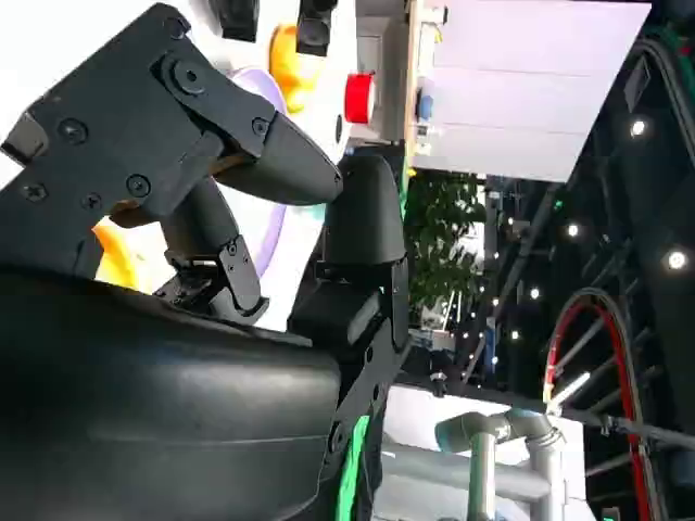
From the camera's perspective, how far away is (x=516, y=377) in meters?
5.216

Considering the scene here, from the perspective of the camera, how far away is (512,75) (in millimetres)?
2148

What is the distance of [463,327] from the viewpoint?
194.09 inches

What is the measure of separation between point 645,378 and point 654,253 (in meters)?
1.015

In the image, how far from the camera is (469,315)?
192.91 inches

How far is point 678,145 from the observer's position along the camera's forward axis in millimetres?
3012

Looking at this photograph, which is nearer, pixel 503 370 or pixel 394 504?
pixel 394 504

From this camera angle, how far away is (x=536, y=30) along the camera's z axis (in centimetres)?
198.8

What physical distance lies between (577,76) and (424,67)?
29.86 inches

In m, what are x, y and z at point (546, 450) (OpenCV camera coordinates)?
(0.755, 0.710, 1.602)

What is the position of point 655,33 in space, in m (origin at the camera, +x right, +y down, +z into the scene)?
(2.203, -1.664, 3.022)

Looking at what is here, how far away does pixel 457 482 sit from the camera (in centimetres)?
174.9

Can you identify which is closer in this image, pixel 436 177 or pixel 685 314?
pixel 685 314

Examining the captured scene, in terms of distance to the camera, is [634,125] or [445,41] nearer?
[445,41]

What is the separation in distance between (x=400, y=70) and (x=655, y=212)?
7.912 feet

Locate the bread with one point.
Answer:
[112,257]

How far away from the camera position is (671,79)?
2.841 metres

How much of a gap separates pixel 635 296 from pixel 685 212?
891 millimetres
